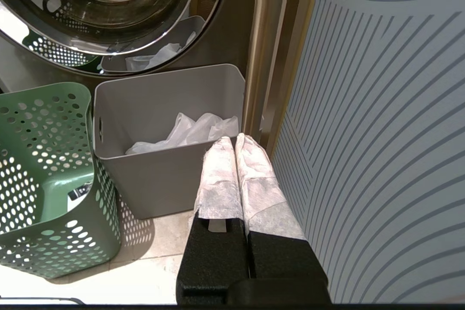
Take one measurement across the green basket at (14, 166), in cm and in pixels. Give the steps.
Real span ≈ 42.2 cm
Edges: (1, 95), (36, 274)
Span in the image = √((36 − 1)² + (274 − 95)²) = 182 px
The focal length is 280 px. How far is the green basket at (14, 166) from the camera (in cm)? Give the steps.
Distance = focal length × real span / span in the image = 280 × 42.2 / 182 = 64.9 cm
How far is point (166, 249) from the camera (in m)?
0.72
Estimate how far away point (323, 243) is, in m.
0.33
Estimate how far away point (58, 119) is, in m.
0.73
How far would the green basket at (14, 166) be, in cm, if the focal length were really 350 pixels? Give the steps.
Distance = focal length × real span / span in the image = 350 × 42.2 / 182 = 81.2 cm
